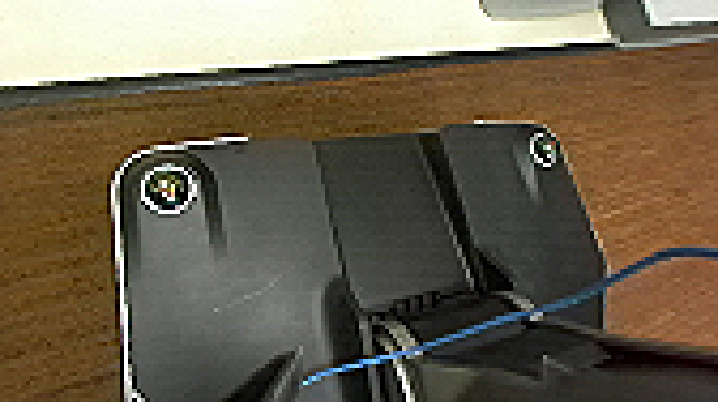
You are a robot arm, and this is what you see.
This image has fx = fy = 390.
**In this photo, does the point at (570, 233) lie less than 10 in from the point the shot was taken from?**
no

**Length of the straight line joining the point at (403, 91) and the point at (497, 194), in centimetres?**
41.0 cm

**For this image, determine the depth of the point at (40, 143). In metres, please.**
0.634 m

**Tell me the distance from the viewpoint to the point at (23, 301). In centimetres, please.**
57.3 cm

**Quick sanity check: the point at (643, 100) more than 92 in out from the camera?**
no

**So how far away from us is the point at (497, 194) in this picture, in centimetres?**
56.2 cm

